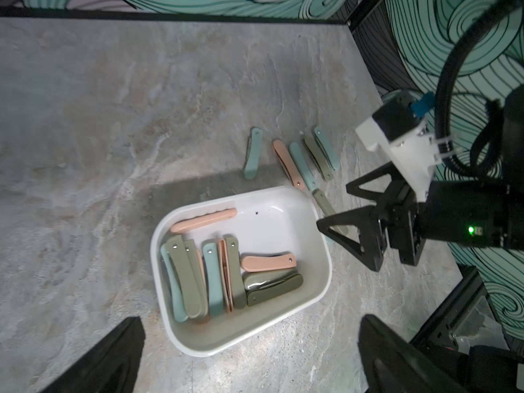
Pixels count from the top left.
gripper to the white rounded plastic storage box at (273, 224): go left or go right?

right

Distance the end effector must still advance to draw level with the white rounded plastic storage box, in cm? A rough figure will do. Write numbers in words.

twenty-seven centimetres

